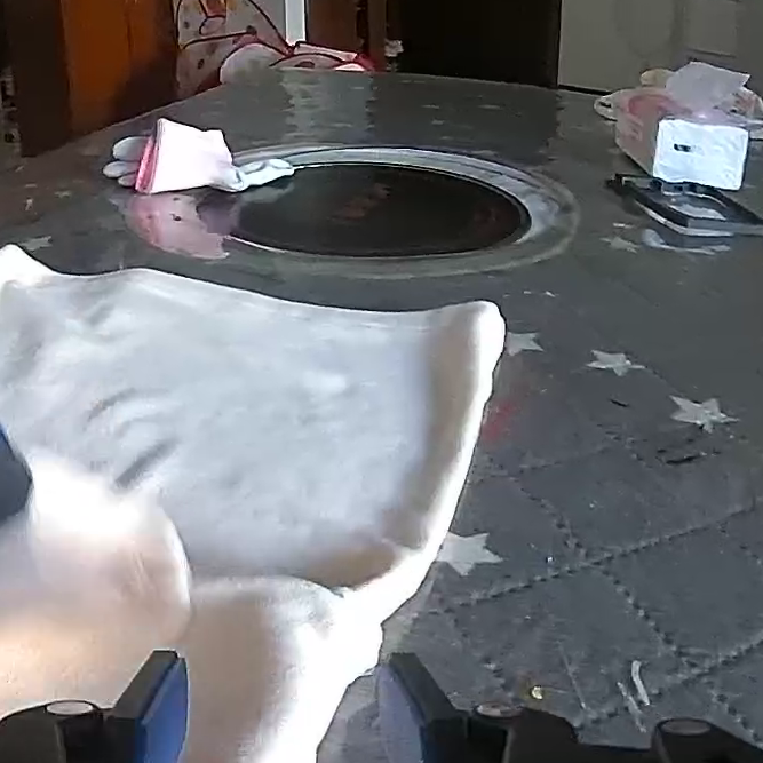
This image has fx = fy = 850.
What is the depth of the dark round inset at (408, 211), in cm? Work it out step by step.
Physical span ~ 23.2 cm
Opposite edges: (200, 203), (529, 217)
Span in the image = sqrt((529 - 200)**2 + (217 - 203)**2) = 329 px
Depth = focal length * physical span / span in the image = 850 * 23.2 / 329 = 59.9 cm
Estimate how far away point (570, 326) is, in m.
0.40
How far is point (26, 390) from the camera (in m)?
0.35
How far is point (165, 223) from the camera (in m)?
0.55
